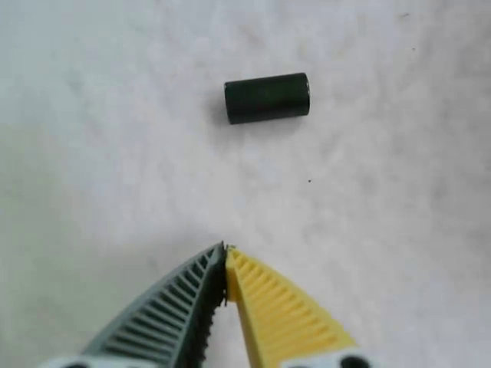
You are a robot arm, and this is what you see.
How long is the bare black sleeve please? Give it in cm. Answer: About 3.4 cm.
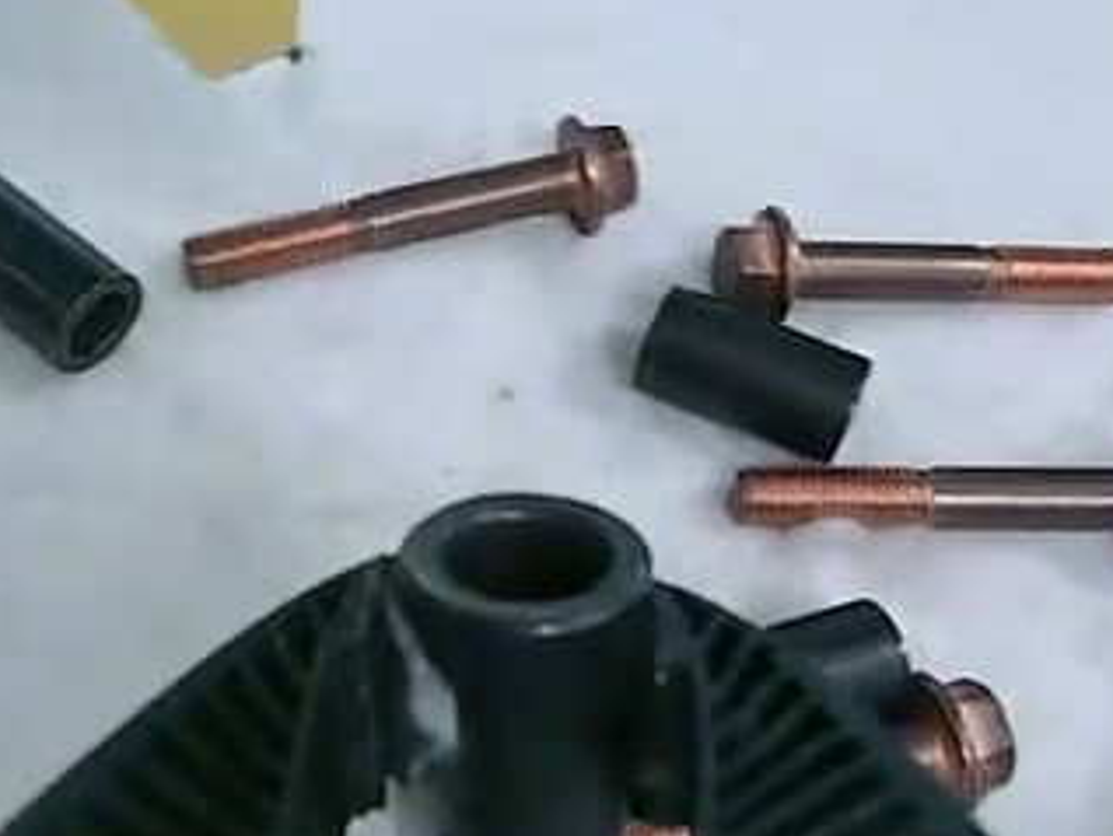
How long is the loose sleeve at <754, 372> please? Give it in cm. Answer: About 3.3 cm.
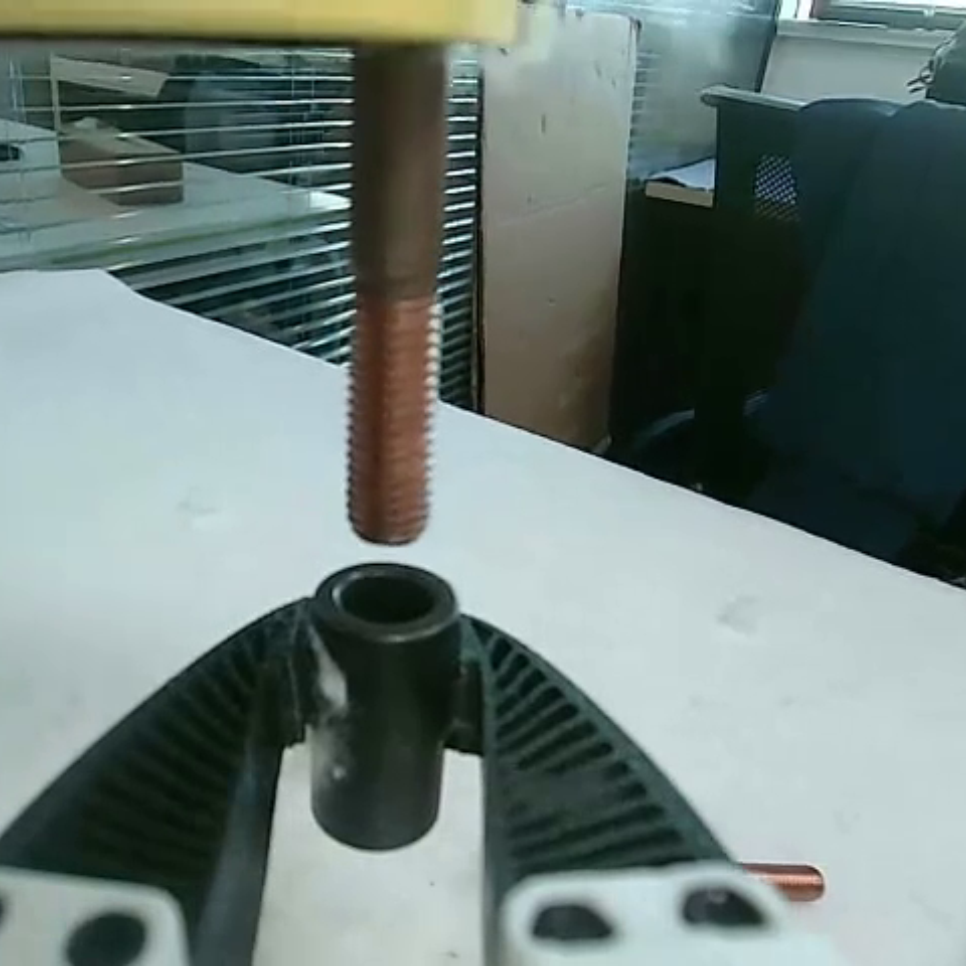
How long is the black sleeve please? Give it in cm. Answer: About 4.0 cm.
